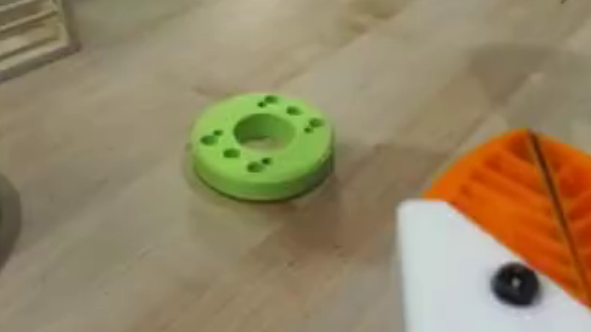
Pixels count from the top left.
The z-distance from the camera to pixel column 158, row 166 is 42.5 cm.
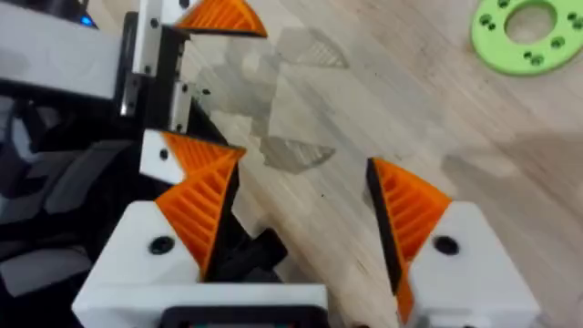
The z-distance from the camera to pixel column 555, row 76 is 30.2 cm.
